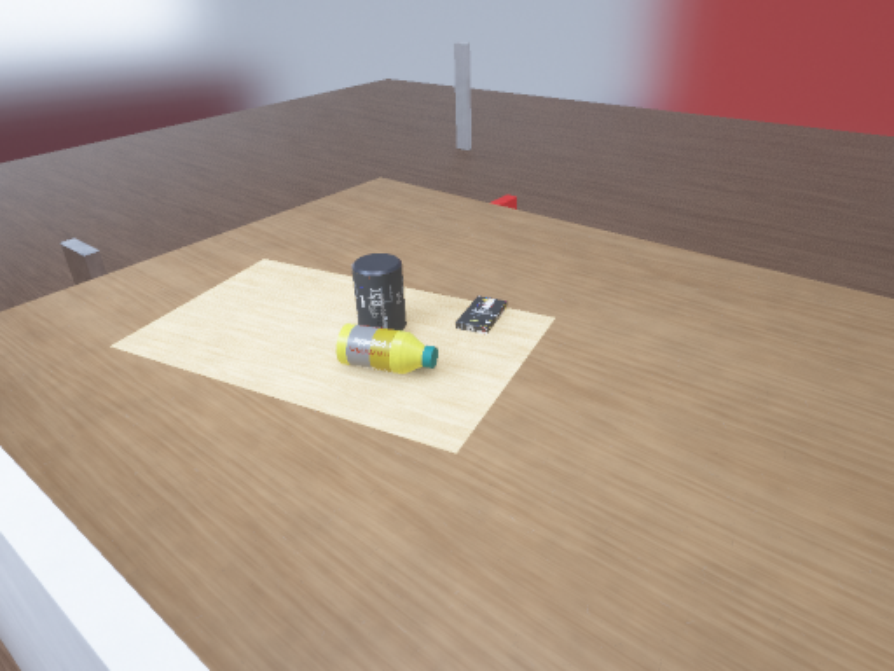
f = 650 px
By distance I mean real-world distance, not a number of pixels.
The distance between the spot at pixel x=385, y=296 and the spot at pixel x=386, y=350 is 4.3 inches.
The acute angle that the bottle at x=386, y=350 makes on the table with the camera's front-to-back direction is 70°.
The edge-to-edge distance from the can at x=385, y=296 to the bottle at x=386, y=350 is 1.5 inches.
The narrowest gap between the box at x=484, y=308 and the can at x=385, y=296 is 3.0 inches.
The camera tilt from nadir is 59°.
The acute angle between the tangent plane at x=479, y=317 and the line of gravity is 89°.
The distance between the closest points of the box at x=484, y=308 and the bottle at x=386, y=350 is 4.1 inches.
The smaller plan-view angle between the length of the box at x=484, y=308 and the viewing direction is 25°.
